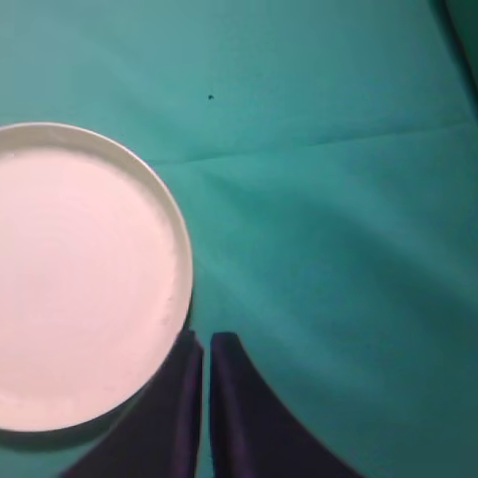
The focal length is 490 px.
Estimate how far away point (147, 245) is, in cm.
32.0
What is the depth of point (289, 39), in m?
0.352
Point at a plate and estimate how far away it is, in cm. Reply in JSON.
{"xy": [39, 275], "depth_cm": 31.6}
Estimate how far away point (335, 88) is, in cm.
34.6
